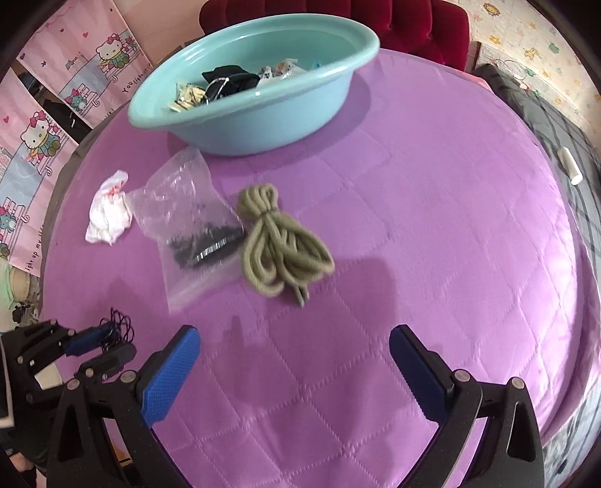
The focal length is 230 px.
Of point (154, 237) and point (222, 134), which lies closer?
point (222, 134)

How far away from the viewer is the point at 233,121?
0.147m

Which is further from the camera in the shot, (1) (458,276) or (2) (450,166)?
(2) (450,166)

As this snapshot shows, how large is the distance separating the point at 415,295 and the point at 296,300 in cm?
8.9

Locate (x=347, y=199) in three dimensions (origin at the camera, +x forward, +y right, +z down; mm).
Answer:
(185, 43, -51)

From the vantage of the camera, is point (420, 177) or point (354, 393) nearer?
point (354, 393)

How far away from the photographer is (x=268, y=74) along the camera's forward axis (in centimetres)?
19.1

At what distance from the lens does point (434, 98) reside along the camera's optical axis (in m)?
0.206

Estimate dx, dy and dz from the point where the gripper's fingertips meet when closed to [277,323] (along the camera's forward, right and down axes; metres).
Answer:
(0.037, -0.015, 0.010)

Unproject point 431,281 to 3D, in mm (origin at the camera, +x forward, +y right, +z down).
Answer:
(152, 101, 16)

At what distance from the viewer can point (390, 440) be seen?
0.123 metres

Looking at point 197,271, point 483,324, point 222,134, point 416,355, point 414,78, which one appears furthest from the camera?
point 414,78

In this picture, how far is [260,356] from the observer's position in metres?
0.162

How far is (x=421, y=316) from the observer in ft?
0.480

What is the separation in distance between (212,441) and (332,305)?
0.161m

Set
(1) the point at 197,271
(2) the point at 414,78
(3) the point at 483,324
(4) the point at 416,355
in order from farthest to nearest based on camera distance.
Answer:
(2) the point at 414,78, (1) the point at 197,271, (3) the point at 483,324, (4) the point at 416,355

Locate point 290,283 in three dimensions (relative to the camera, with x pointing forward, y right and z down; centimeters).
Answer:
(15.7, -0.4, 1.6)

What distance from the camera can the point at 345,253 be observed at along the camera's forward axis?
0.172 metres

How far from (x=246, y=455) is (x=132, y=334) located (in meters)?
0.161

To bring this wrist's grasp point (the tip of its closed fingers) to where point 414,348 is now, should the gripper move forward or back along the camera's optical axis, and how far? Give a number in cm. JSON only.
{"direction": "back", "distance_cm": 4.4}

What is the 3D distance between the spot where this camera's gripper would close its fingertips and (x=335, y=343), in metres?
0.042

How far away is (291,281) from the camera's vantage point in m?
0.156

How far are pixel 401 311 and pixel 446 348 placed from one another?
48 mm

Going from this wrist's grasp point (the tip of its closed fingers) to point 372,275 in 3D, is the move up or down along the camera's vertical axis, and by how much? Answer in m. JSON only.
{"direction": "up", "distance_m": 0.025}

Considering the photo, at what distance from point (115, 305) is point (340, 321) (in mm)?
236

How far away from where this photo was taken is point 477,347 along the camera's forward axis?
5.03 inches

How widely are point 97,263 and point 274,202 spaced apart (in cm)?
24.8
